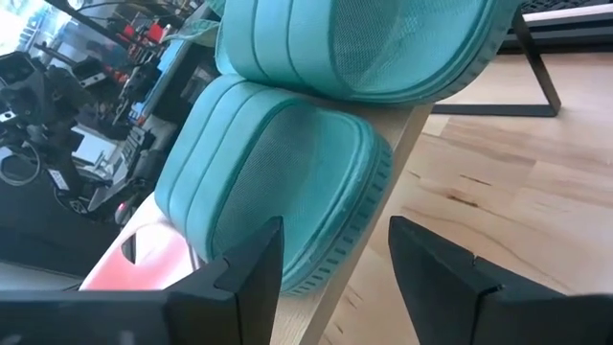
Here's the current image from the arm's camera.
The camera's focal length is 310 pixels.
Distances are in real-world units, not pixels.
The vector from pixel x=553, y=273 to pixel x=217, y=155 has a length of 22.3 centimeters.
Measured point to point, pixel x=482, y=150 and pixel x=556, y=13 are 13.0 centimeters apart.
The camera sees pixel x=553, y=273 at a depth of 20.2 centimeters.
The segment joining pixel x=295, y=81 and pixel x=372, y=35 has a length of 4.2 centimeters.
